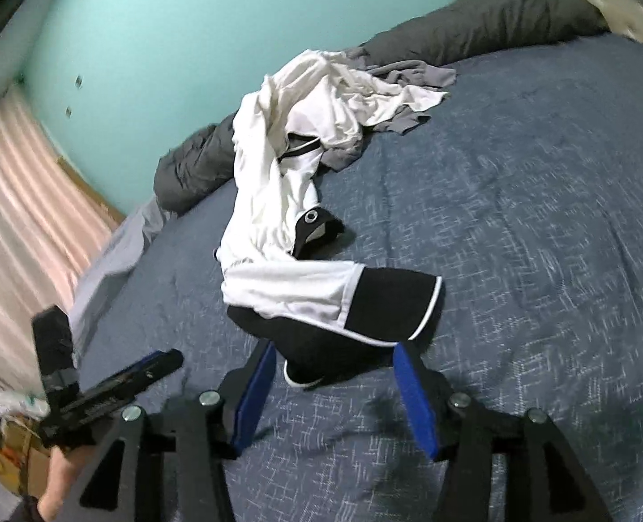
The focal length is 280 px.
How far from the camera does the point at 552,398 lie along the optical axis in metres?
0.096

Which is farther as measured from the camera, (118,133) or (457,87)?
(118,133)

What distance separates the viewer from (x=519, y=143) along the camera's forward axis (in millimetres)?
233

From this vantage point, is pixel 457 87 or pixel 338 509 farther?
pixel 457 87

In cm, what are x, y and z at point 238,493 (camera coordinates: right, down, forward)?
(-7.1, 18.6, 15.7)

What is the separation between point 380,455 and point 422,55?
720 mm

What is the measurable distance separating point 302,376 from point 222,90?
3.555 feet

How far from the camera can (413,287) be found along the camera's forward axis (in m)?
0.180

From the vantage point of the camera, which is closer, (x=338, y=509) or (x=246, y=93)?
(x=338, y=509)

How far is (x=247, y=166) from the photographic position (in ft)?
1.325

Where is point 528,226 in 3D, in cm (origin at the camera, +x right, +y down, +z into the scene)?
(16.2, -2.9, 17.3)

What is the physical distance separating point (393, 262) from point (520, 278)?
10.9 cm

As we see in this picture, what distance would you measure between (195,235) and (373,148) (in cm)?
52.3

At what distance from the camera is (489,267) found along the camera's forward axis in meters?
0.177

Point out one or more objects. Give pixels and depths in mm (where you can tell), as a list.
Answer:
- grey garment (407, 76): 467 mm
- pink curtain (22, 220)

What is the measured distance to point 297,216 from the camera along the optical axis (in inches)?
13.32

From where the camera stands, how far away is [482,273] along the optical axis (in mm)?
178

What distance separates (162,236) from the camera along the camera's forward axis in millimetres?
1026
